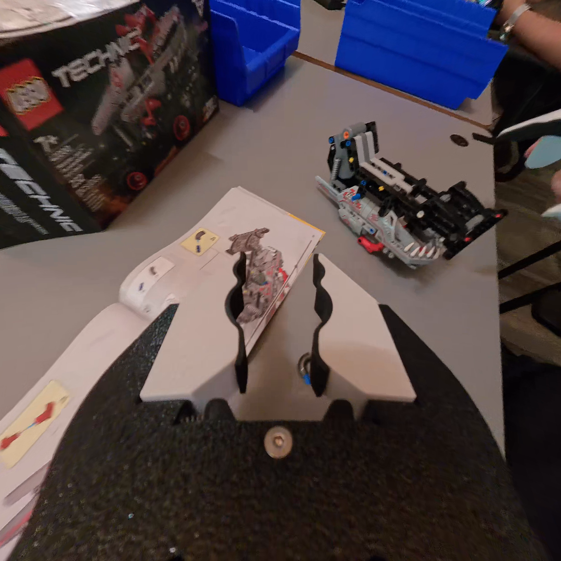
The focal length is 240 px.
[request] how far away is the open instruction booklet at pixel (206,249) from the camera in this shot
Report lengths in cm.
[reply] About 25.0 cm from the camera.
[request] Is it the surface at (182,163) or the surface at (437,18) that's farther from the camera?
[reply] The surface at (437,18), I'd say.
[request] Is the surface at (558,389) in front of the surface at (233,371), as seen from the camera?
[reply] no
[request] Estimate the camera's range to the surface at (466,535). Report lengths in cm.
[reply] It's roughly 3.9 cm from the lens.
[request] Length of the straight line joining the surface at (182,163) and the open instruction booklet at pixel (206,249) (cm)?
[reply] My estimate is 14.2 cm.
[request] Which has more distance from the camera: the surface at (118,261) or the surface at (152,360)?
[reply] That would be the surface at (118,261).
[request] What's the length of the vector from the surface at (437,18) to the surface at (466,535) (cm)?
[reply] About 83.1 cm apart.
